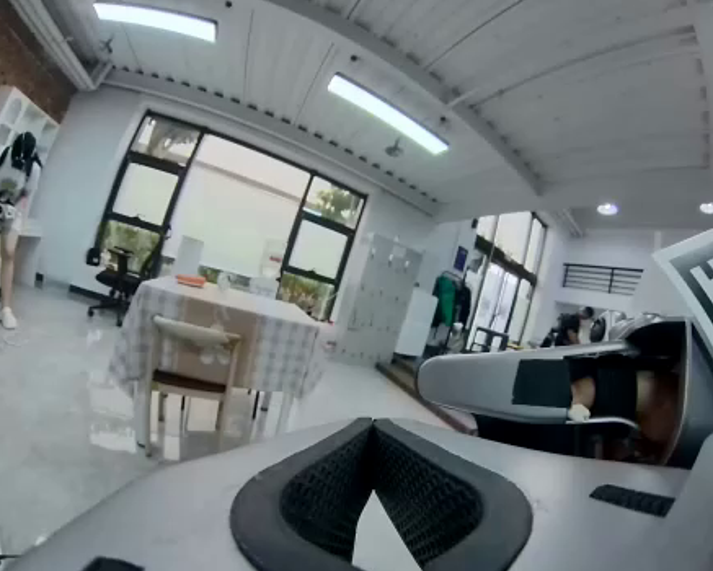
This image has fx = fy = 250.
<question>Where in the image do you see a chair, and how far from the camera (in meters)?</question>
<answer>(191,364), 0.91 metres</answer>
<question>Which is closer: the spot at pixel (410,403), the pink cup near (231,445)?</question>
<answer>I don't see the pink cup anywhere in the frame.</answer>
